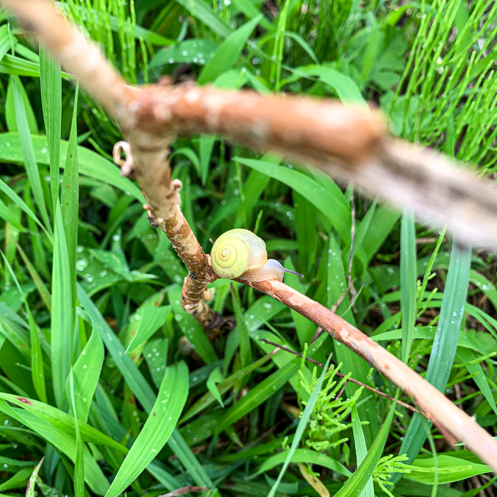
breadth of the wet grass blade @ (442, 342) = 0.012 m
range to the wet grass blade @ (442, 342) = 0.262 m
